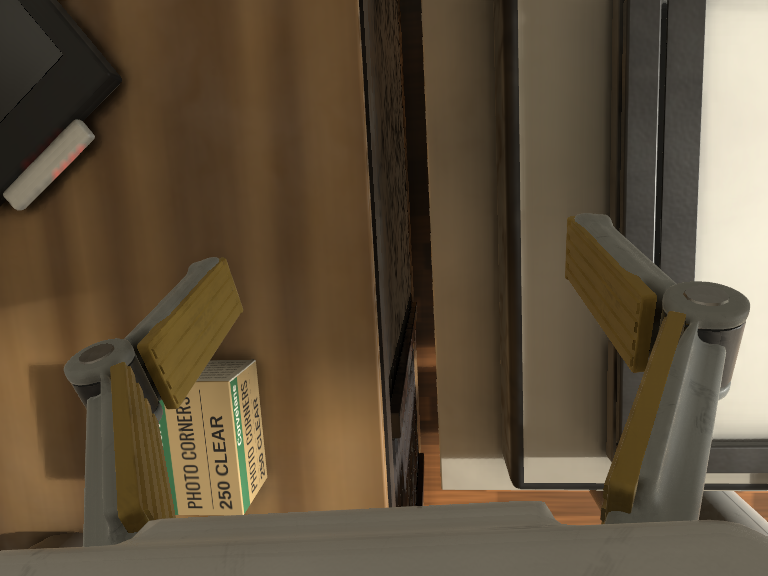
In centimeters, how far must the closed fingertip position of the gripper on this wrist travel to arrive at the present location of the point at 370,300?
7.5

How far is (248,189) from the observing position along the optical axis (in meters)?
0.243

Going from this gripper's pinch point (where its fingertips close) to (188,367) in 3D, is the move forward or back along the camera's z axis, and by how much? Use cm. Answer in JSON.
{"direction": "back", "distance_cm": 2.4}

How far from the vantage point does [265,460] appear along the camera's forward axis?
26.4cm

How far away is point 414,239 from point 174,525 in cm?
114.0

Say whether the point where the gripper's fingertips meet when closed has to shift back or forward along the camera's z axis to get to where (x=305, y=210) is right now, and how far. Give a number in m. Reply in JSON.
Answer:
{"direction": "forward", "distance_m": 0.069}

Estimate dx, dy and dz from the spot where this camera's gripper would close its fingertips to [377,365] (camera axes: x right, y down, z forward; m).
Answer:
(-0.007, 0.047, 0.078)

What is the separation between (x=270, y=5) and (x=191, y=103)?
0.062 m

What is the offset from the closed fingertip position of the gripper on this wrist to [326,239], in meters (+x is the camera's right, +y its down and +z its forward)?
(-0.033, -0.020, 0.070)

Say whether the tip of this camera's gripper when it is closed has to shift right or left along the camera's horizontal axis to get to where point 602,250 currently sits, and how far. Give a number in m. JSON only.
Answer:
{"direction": "right", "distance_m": 0.061}

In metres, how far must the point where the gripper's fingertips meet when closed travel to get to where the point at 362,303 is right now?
0.076

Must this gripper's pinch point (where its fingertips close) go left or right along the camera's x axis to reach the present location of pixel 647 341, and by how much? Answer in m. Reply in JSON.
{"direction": "right", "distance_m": 0.064}

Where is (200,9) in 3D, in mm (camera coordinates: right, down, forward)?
(-91, -138, 232)

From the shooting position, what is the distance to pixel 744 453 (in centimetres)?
34.5

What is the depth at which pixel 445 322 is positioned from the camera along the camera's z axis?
0.451 metres

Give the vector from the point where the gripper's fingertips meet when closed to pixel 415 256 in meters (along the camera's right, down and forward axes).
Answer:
(0.077, -0.075, 1.021)

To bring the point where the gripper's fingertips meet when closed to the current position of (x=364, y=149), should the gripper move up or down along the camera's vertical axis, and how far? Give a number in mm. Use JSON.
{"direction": "up", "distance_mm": 64}

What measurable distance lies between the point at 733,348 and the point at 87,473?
14.4cm

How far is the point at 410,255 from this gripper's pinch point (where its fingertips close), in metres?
0.942

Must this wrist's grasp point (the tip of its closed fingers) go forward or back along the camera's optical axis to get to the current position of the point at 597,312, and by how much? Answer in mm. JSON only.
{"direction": "back", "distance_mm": 28}
